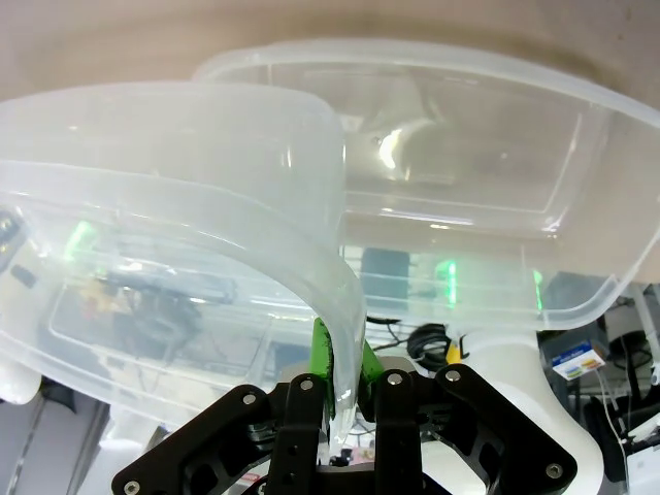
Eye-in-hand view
Q1. Give me the range from the camera to point x=474, y=162.
A1. 29.8cm

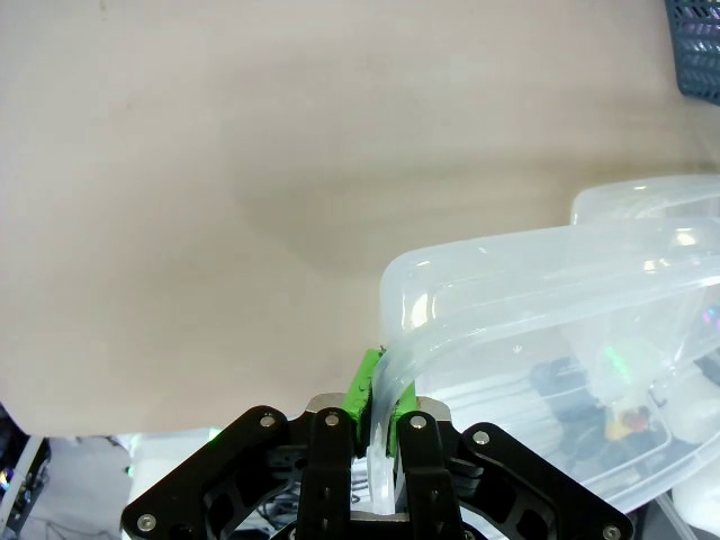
Q2. Give me the range from the camera to point x=212, y=225.
A2. 31.7cm

